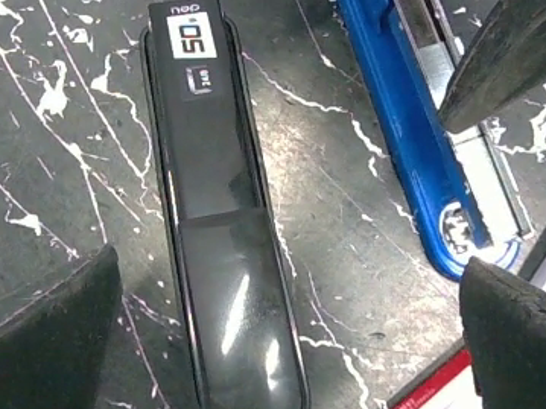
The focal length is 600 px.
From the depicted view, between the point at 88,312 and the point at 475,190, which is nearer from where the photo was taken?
the point at 88,312

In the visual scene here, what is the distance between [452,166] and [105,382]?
0.15m

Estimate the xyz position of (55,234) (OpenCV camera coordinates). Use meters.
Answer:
(-0.080, 0.011, 0.222)

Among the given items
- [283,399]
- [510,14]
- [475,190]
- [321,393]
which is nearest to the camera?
[510,14]

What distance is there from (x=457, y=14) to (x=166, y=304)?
0.535ft

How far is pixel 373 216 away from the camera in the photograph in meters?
0.23

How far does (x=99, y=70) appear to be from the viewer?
0.23 meters

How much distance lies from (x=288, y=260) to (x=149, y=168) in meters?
0.06

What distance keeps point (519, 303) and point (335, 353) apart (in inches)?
4.94

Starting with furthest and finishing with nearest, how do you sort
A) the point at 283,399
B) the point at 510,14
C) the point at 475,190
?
the point at 475,190, the point at 283,399, the point at 510,14

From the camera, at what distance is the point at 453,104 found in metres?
0.14

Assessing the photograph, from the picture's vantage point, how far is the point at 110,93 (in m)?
0.23

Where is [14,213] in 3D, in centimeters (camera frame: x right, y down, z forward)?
(-9.5, 0.3, 22.2)

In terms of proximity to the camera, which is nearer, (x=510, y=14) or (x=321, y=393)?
(x=510, y=14)

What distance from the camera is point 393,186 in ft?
0.76

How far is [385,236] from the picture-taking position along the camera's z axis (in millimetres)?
230

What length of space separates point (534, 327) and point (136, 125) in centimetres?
16.8

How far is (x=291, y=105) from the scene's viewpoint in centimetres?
23.2

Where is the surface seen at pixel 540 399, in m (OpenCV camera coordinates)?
(0.045, 0.032, 0.098)

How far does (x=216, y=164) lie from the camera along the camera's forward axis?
6.75 inches

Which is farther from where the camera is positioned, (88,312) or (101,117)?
(101,117)

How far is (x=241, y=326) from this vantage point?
151 millimetres

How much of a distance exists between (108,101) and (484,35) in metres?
0.15
